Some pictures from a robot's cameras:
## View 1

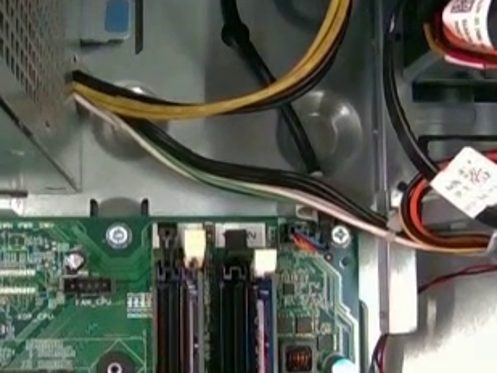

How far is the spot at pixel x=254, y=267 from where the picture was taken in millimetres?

Approx. 192 millimetres.

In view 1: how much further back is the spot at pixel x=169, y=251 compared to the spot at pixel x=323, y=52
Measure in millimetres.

Approx. 34 millimetres.

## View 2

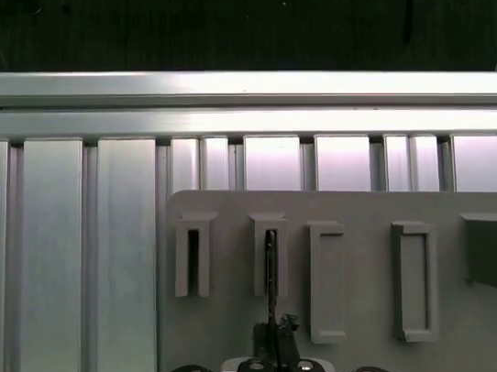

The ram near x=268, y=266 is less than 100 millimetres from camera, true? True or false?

False.

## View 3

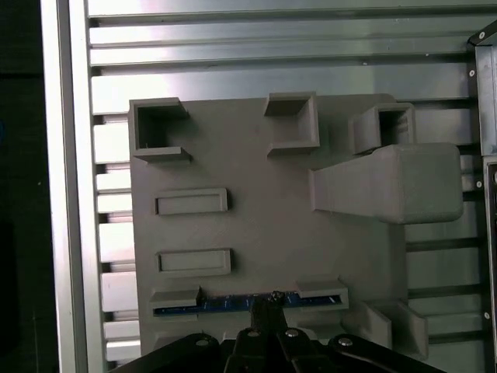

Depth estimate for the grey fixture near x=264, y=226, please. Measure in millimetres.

Approx. 243 millimetres.

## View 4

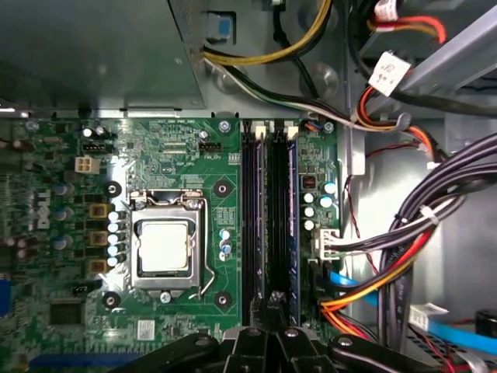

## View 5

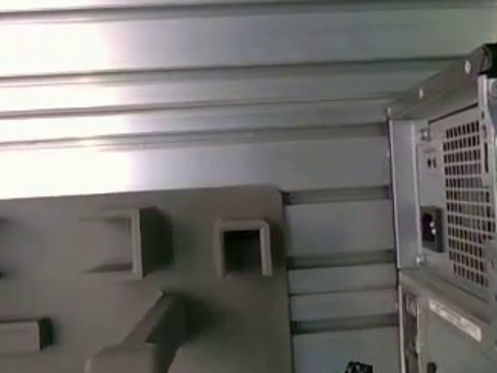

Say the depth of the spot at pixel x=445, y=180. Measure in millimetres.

Approx. 308 millimetres.

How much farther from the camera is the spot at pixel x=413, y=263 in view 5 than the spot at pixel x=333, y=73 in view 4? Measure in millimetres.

132 millimetres.

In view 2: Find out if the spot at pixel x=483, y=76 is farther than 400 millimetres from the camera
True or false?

False.

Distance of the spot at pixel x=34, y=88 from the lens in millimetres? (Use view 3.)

Approx. 1028 millimetres.

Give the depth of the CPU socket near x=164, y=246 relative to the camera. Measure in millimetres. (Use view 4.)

Approx. 203 millimetres.

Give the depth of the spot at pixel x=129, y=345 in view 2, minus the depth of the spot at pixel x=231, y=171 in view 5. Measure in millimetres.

-186 millimetres.

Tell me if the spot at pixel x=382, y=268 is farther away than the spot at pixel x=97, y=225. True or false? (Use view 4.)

False.

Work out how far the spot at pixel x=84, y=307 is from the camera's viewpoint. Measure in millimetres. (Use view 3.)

Approx. 244 millimetres.

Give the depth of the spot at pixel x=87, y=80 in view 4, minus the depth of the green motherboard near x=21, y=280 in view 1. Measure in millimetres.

-26 millimetres.

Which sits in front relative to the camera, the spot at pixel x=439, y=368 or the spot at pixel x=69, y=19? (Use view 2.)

The spot at pixel x=439, y=368.

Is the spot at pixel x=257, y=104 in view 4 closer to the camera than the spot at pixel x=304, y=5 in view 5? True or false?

True.

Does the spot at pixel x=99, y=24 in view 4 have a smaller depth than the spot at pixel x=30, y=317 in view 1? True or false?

True.

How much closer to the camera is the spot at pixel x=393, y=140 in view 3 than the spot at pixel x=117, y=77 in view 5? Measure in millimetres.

146 millimetres.

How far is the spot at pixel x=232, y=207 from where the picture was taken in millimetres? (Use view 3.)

Approx. 242 millimetres.

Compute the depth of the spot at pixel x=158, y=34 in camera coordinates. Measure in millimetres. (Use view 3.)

Approx. 249 millimetres.

